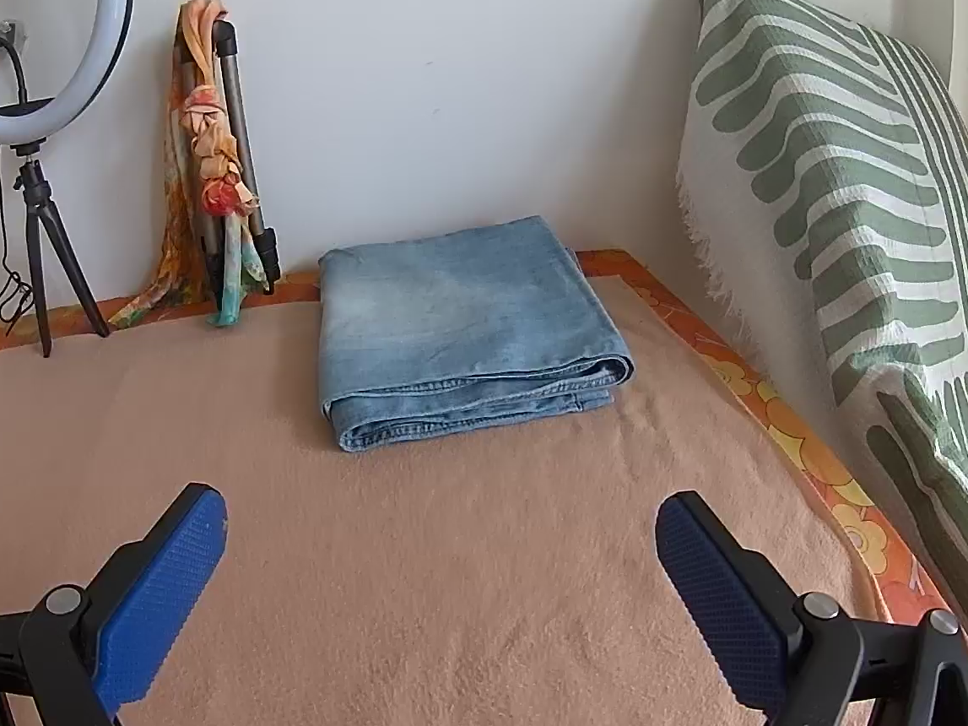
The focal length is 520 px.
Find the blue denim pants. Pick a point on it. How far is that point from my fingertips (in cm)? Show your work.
Where the fingertips would meet: at (442, 489), depth ≈ 12.9 cm
Blue denim pants: at (469, 335), depth ≈ 42.3 cm
Ahead = object depth − fingertip depth = 42.3 − 12.9 = 29.4 cm
Right of the fingertips ≈ 2.4 cm
Down from the fingertips ≈ -4.5 cm
Straight-line distance = √(ahead² + right² + down²) = √(29.4² + 2.4² + (-4.5)²) = 29.8 cm
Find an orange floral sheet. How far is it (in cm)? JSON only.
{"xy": [773, 419], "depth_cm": 38.5}
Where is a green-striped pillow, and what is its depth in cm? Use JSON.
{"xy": [857, 192], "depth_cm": 37.1}
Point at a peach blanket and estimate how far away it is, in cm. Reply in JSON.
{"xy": [435, 622], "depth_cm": 25.4}
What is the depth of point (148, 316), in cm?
52.3
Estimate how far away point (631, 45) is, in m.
0.524
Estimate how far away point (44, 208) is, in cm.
41.2
